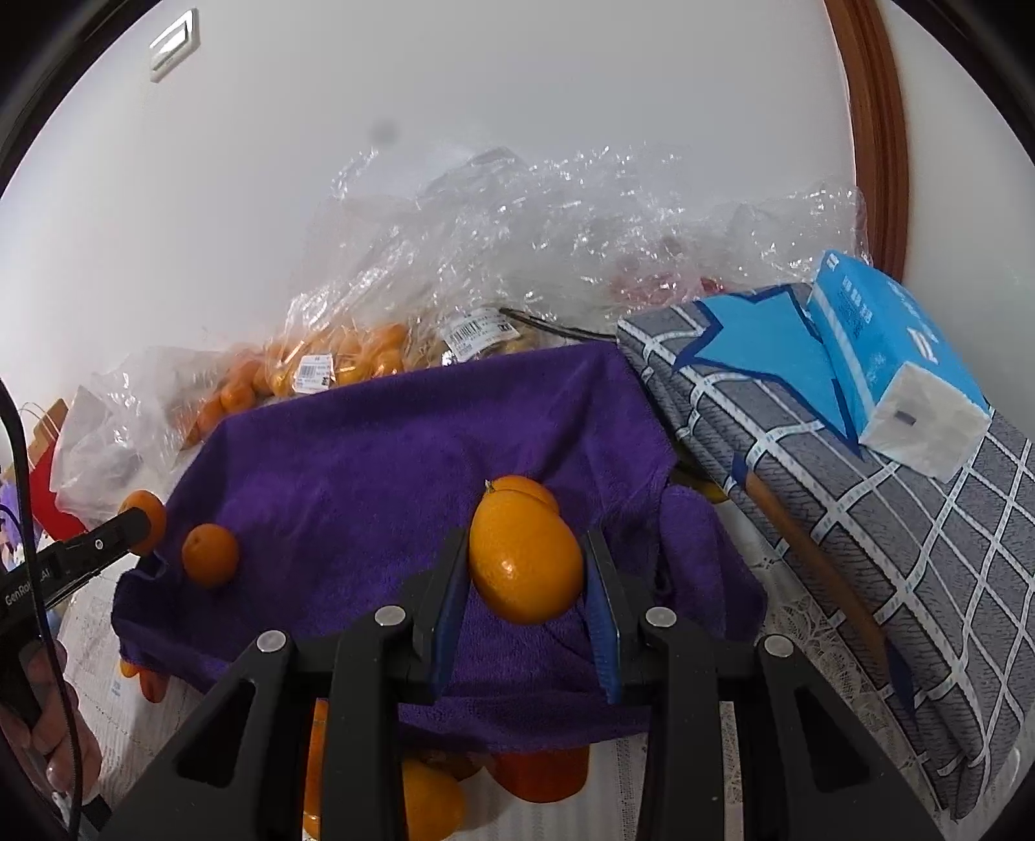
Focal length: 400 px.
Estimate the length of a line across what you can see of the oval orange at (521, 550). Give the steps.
True size ≈ 3.3 cm
Edges: (468, 550), (581, 550)
Size in the image = 581 - 468 = 113 px
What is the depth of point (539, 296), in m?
0.294
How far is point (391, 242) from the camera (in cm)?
33.2
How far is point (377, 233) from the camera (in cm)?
33.0
